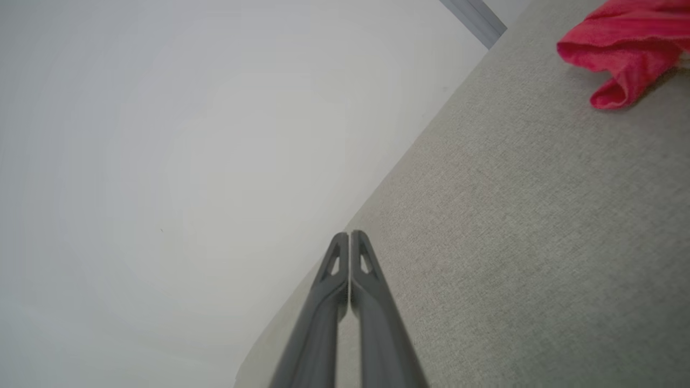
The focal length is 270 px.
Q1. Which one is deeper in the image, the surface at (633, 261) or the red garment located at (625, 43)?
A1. the red garment located at (625, 43)

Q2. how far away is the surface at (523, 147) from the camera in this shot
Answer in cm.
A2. about 21 cm

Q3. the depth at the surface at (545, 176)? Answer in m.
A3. about 0.18 m

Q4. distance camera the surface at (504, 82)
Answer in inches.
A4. about 11 in

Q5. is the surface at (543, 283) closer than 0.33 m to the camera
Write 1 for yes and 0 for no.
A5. 1

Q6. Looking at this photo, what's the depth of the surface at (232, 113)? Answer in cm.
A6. about 42 cm

